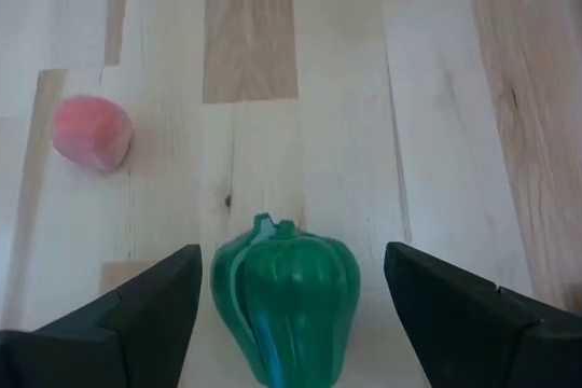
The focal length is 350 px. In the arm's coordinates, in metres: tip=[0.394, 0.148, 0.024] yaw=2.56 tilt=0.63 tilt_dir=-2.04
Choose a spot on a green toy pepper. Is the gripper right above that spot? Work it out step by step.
Green toy pepper: at (286, 296)
Going straight down, the gripper lands at: (294, 255)
Error right in the picture ≈ -0.003 m
Error up in the picture ≈ -0.012 m
Picture right, in the arm's axes = (cos(yaw), sin(yaw)) = (cos(2.56), sin(2.56)) = (-0.836, 0.549)
Picture up, in the arm's axes = (-sin(yaw), cos(yaw)) = (-0.549, -0.836)
Move = error right * picture right + error up * picture up = -0.003 * (-0.836, 0.549) + (-0.012) * (-0.549, -0.836) = (0.009, 0.008) m
Goal = tip + move = (0.394, 0.148) + (0.009, 0.008) = (0.403, 0.156) m
Distance to move = sqrt(0.009^2 + 0.008^2) = 0.012 m
Lined up (within 0.02 m)? 0.012 < 0.02, so yes
